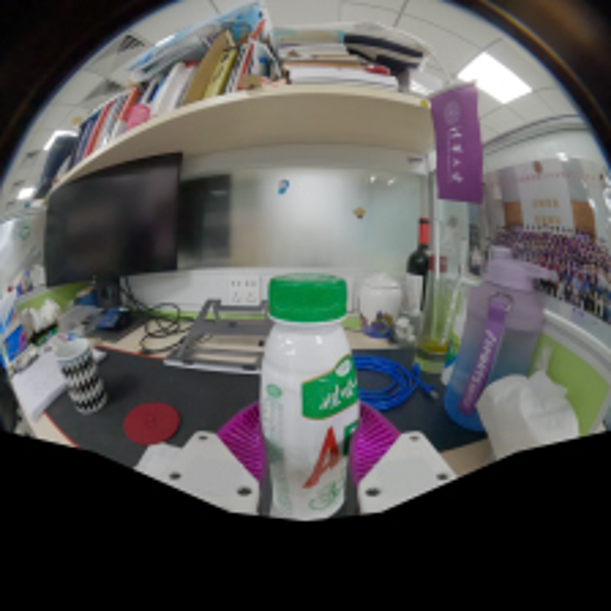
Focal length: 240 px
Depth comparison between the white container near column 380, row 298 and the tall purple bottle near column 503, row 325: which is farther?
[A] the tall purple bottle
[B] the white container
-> [B]
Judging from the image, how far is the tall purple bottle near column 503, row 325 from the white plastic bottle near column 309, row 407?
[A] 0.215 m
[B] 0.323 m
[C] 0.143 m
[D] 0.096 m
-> [A]
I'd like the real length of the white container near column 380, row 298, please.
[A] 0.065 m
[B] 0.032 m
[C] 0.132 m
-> [C]
